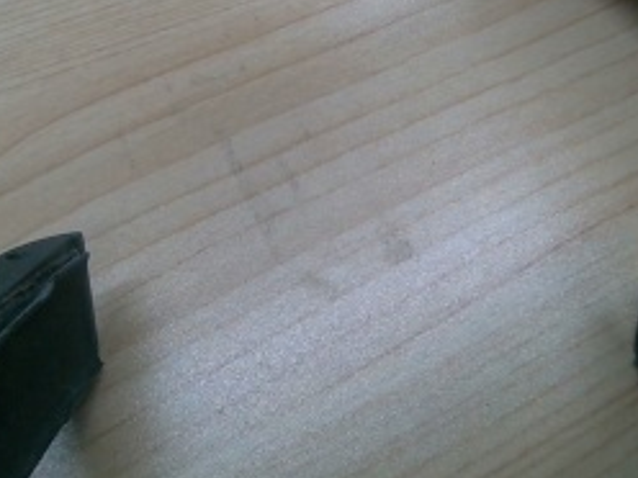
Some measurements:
The point at column 194, row 70 sits deeper in the scene than the point at column 515, row 435, by 3 cm.
The point at column 466, row 80 sits deeper in the scene than the point at column 358, row 415, by 3 cm.
Relative to the camera, the point at column 562, row 361 sits at a depth of 10 cm.
